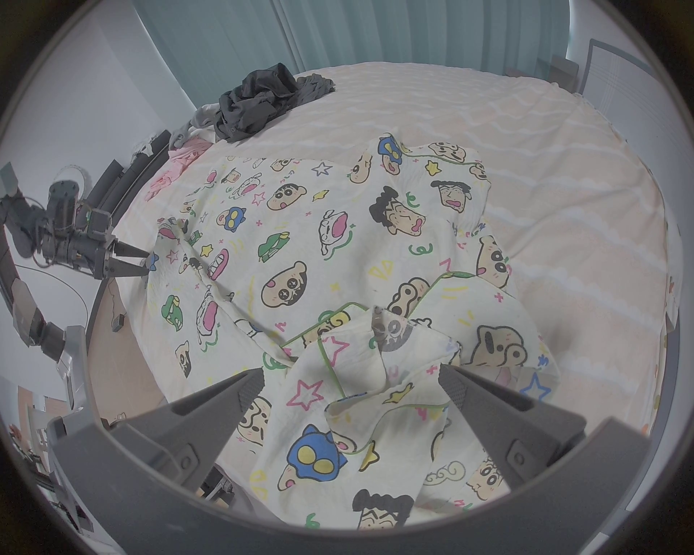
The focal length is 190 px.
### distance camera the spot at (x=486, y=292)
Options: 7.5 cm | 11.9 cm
11.9 cm

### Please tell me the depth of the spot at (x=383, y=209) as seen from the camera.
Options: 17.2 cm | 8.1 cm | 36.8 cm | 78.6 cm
17.2 cm

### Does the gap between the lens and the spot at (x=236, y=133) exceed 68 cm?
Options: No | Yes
No

